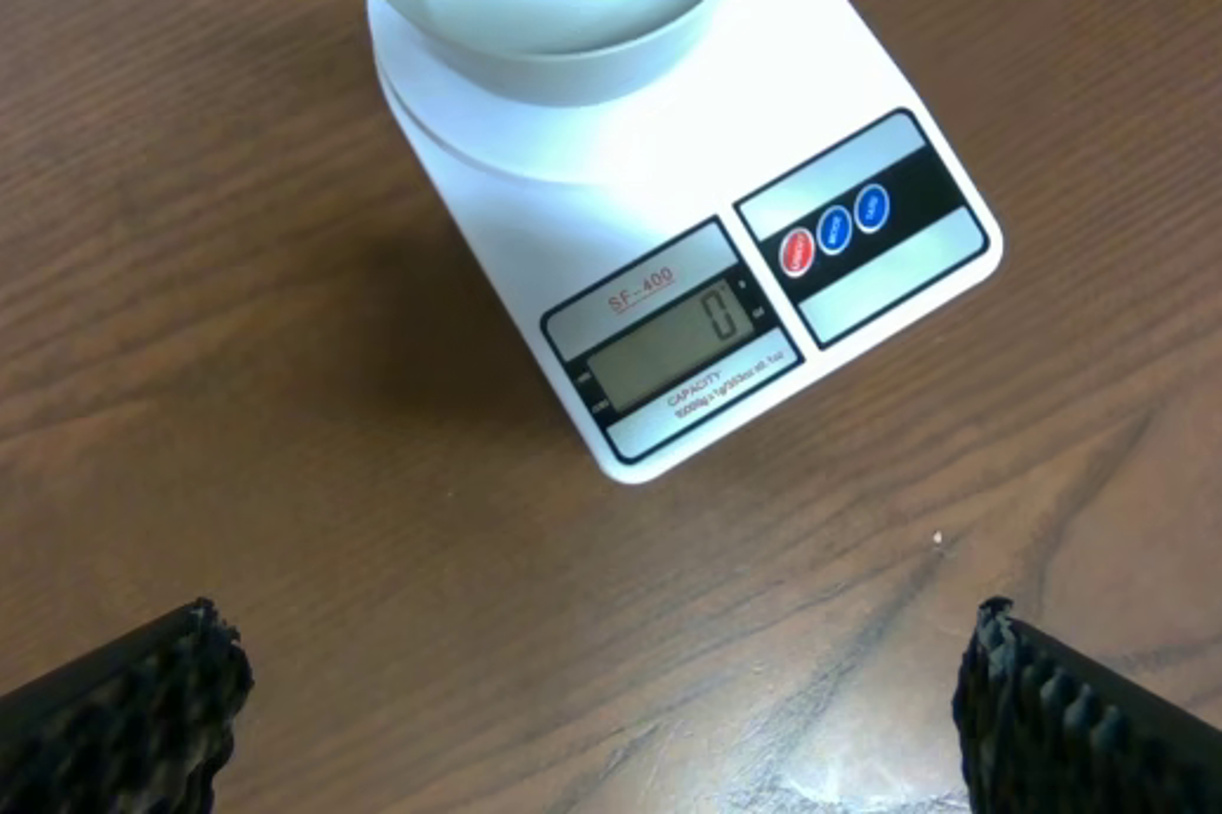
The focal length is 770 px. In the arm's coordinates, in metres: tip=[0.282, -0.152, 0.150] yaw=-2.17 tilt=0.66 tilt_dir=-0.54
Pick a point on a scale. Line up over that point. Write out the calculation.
Scale: pixel (723, 222)
Where the gripper would land: (621, 592)
Gap right in the picture ≈ 0.032 m
Gap up in the picture ≈ 0.116 m
Picture right, in the arm's axes = (cos(yaw), sin(yaw)) = (cos(-2.17), sin(-2.17)) = (-0.564, -0.826)
Picture up, in the arm's axes = (-sin(yaw), cos(yaw)) = (0.826, -0.564)
Move = gap right × picture right + gap up × picture up = 0.032 × (-0.564, -0.826) + 0.116 × (0.826, -0.564) = (0.078, -0.092) m
Goal = tip + move = (0.282, -0.152) + (0.078, -0.092) = (0.360, -0.244) m
Length of the move = √(0.078² + (-0.092)²) = 0.121 m
Lined up before the move (within 0.02 m)? 0.121 ≥ 0.02, so no
